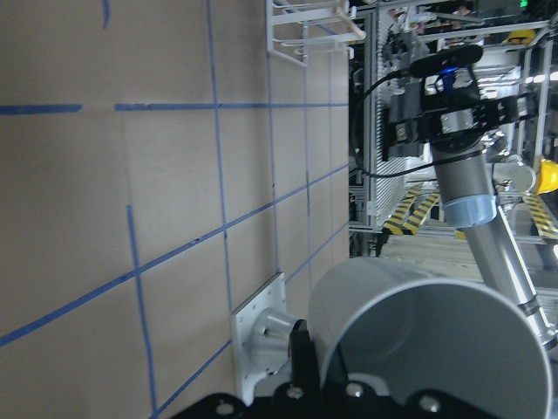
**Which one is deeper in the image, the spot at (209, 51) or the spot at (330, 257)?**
the spot at (330, 257)

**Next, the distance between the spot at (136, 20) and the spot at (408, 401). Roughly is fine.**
623 mm

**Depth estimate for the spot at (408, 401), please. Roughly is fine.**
107 mm

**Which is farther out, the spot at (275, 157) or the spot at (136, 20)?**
the spot at (275, 157)

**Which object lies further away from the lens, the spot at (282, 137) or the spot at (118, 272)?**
the spot at (282, 137)

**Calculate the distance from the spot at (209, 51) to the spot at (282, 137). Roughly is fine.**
358 mm

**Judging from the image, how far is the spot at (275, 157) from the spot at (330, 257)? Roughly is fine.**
605 mm

